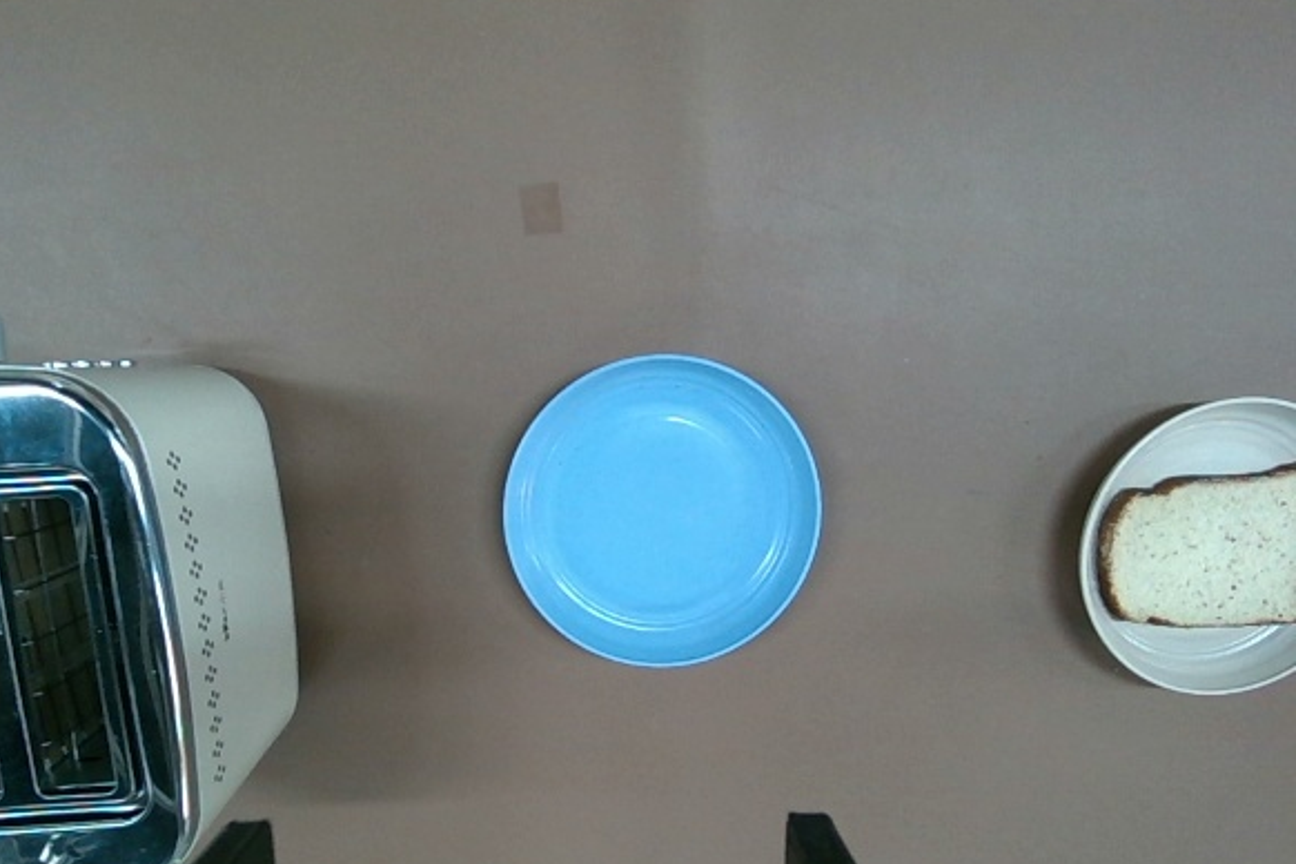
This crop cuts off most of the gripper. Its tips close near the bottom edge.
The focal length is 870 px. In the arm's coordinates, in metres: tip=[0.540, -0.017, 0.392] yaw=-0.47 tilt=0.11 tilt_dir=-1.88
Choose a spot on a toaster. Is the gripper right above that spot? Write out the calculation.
Toaster: pixel (61, 637)
Where the gripper would land: (563, 491)
Error right in the image ≈ -0.231 m
Error up in the image ≈ -0.036 m
Image right, in the arm's axes = (cos(yaw), sin(yaw)) = (cos(-0.47), sin(-0.47)) = (0.892, -0.453)
Image up, in the arm's axes = (-sin(yaw), cos(yaw)) = (0.453, 0.892)
Move = error right × image right + error up × image up = -0.231 × (0.892, -0.453) + (-0.036) × (0.453, 0.892) = (-0.222, 0.073) m
Target = tip + move = (0.540, -0.017) + (-0.222, 0.073) = (0.318, 0.056) m
Length of the move = √((-0.222)² + 0.073²) = 0.234 m
Lined up (within 0.02 m)? 0.234 ≥ 0.02, so no
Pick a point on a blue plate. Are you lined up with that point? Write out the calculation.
Blue plate: pixel (662, 513)
Where the gripper would land: (563, 491)
Error right in the image ≈ 0.063 m
Error up in the image ≈ -0.015 m
Image right, in the arm's axes = (cos(yaw), sin(yaw)) = (cos(-0.47), sin(-0.47)) = (0.892, -0.453)
Image up, in the arm's axes = (-sin(yaw), cos(yaw)) = (0.453, 0.892)
Move = error right × image right + error up × image up = 0.063 × (0.892, -0.453) + (-0.015) × (0.453, 0.892) = (0.049, -0.042) m
Target = tip + move = (0.540, -0.017) + (0.049, -0.042) = (0.589, -0.059) m
Length of the move = √(0.049² + (-0.042)²) = 0.065 m
Lined up (within 0.02 m)? 0.065 ≥ 0.02, so no
